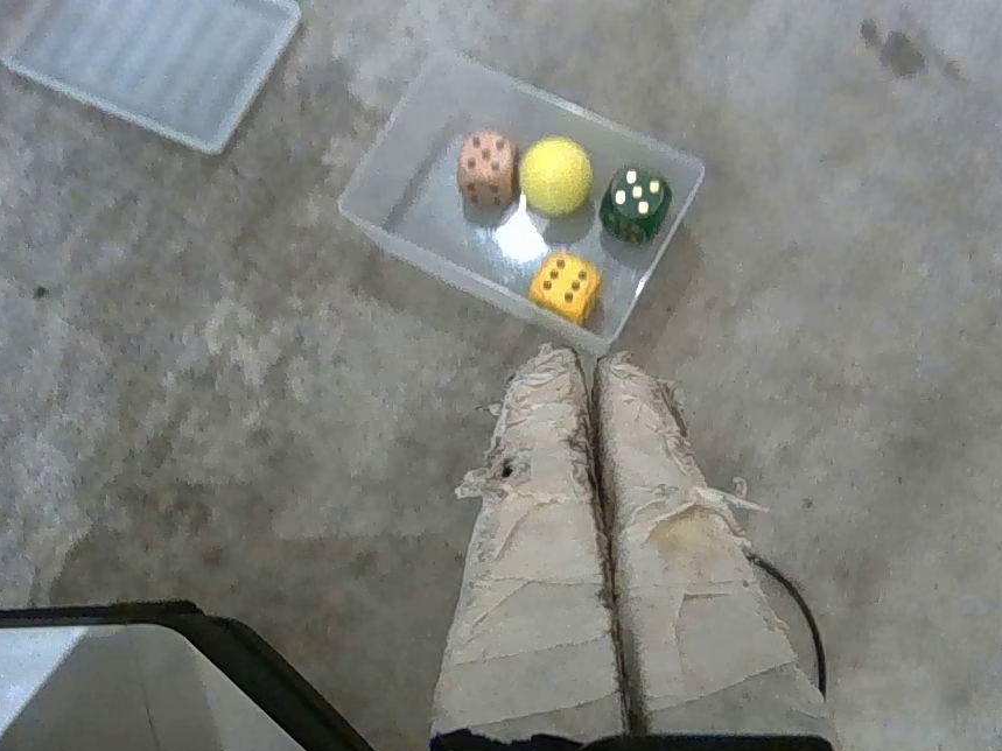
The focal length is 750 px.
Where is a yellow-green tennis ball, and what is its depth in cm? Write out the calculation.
Pixel: (552, 167)
Opposite edges: (555, 137), (555, 216)
Span in pixels = 216 - 137 = 79 px
Physical span ≈ 6.7 cm
Distance from the camera = focal length * physical span / span in pixels = 750 * 6.7 / 79 = 63.6 cm
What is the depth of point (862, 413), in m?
0.65
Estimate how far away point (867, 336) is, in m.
0.66
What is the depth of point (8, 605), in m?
0.66
